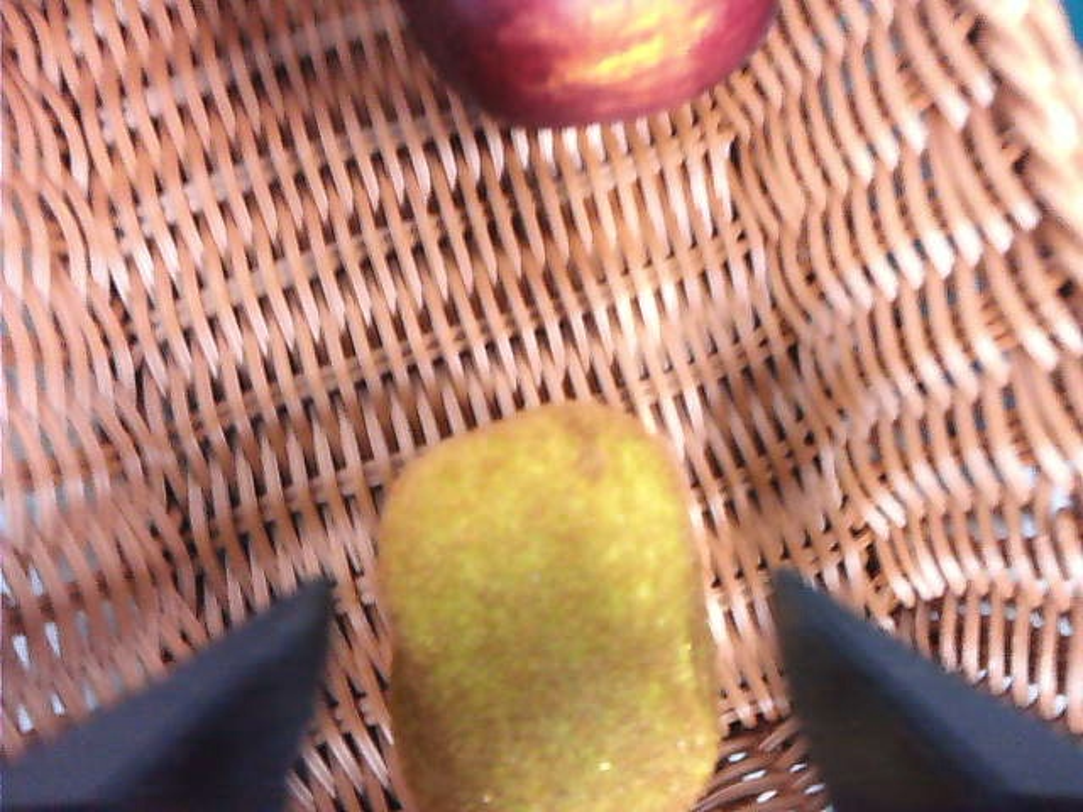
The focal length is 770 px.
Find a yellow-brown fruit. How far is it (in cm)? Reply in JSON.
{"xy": [545, 618], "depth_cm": 10.7}
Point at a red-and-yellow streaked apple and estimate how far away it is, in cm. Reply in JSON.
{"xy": [584, 51], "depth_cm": 12.1}
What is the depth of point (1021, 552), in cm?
13.2
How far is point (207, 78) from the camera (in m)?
0.159
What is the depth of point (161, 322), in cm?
15.5
